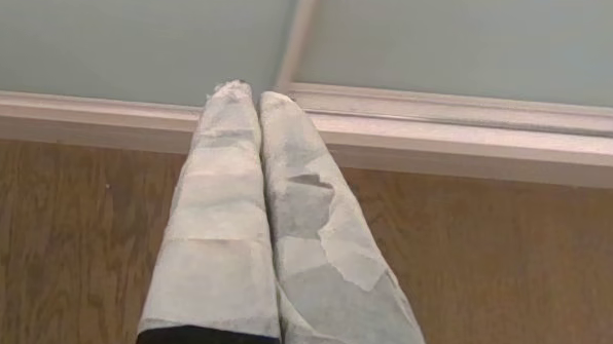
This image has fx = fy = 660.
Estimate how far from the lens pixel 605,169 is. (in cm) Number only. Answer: 83.2
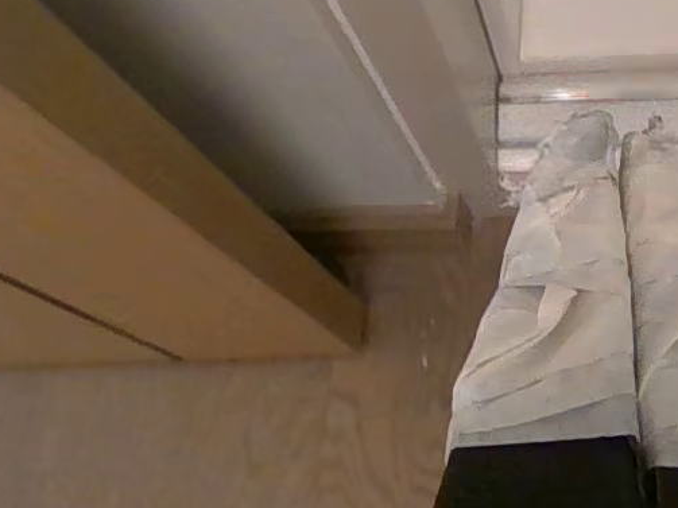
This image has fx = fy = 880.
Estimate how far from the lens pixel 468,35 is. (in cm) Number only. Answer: 59.3
